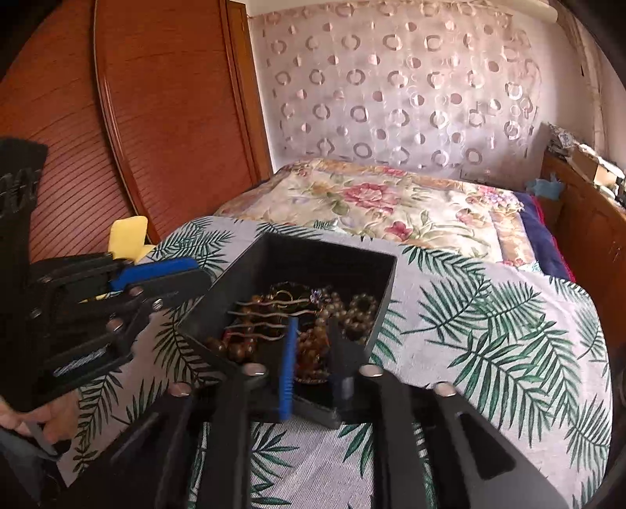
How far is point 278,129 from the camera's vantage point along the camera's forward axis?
2003mm

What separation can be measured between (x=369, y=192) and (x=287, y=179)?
1.354 feet

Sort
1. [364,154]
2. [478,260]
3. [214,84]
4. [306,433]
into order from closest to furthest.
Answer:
[306,433] < [478,260] < [214,84] < [364,154]

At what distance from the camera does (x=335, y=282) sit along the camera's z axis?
0.719ft

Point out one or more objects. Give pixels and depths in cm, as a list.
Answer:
- black box (385, 292): 15.5 cm

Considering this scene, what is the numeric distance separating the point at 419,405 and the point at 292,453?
113 mm

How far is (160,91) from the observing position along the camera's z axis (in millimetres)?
620

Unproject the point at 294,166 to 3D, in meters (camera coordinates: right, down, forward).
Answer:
(-0.096, -0.559, 1.296)

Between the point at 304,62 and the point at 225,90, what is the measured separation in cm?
106.2

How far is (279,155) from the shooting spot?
218.4cm

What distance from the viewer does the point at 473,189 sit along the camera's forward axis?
3.251 ft

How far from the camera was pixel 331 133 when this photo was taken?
1858 millimetres

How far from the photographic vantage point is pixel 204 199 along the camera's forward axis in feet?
3.330

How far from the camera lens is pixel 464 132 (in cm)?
136.8

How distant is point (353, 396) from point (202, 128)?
45.90 inches

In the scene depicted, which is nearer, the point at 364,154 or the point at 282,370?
the point at 282,370

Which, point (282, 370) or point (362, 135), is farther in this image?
point (362, 135)

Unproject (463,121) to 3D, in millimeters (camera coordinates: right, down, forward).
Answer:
(1150, -1085, 1318)
